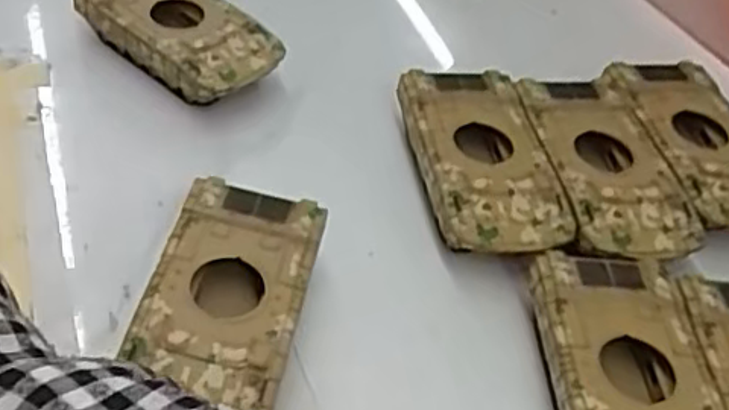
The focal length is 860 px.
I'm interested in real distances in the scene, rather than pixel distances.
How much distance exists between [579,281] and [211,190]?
0.133 m

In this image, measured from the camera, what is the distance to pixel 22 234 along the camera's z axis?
12.03 inches

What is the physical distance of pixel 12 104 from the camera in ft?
1.153

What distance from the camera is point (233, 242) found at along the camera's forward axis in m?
0.294

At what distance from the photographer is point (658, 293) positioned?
1.018 feet

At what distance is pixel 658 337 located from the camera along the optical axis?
11.80 inches

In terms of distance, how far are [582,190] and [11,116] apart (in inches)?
9.26

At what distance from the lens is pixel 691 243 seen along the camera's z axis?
0.341 m

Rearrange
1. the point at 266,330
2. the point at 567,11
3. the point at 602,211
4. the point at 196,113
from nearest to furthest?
the point at 266,330 → the point at 602,211 → the point at 196,113 → the point at 567,11

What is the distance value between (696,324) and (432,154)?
0.366ft

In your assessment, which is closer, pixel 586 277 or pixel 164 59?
pixel 586 277

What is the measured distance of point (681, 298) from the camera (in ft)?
1.023

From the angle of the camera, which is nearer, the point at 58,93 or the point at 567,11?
the point at 58,93

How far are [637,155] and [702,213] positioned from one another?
33mm

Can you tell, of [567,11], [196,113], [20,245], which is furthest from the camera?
[567,11]

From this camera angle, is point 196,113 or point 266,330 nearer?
point 266,330

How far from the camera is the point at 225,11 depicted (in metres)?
0.381

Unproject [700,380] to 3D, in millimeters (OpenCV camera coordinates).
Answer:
(107, 56, 290)

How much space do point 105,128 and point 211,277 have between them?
0.357 ft

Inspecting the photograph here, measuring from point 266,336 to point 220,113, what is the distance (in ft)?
0.452

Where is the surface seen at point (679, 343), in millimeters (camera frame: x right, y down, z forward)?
(104, 46, 300)

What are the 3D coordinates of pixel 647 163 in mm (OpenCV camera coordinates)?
(115, -17, 361)

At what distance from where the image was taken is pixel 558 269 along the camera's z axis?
0.311 metres
